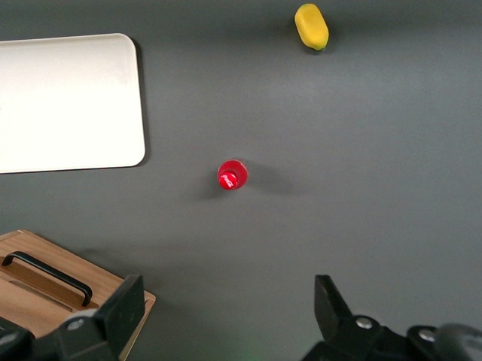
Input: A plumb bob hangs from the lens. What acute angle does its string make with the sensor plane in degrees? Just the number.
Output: 83
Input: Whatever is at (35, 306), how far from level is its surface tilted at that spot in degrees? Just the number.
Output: 85
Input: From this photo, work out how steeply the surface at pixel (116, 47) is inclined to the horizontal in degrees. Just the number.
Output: 1
